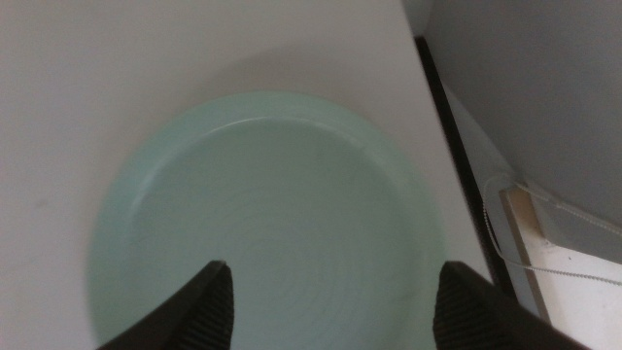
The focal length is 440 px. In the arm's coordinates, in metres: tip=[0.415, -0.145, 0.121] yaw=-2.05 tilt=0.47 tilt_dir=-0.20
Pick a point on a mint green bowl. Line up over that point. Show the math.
Mint green bowl: at (262, 224)
Spot straight below the gripper: (351, 259)
Offset right in the picture ≈ -0.048 m
Offset up in the picture ≈ 0.018 m
Picture right, in the arm's axes = (cos(yaw), sin(yaw)) = (cos(-2.05), sin(-2.05)) = (-0.461, -0.887)
Picture up, in the arm's axes = (-sin(yaw), cos(yaw)) = (0.887, -0.461)
Move = offset right × picture right + offset up × picture up = -0.048 × (-0.461, -0.887) + 0.018 × (0.887, -0.461) = (0.038, 0.034) m
Target = tip + move = (0.415, -0.145) + (0.038, 0.034) = (0.453, -0.111) m
Length of the move = √(0.038² + 0.034²) = 0.051 m
Lined up already (within 0.02 m)? 0.051 ≥ 0.02, so no
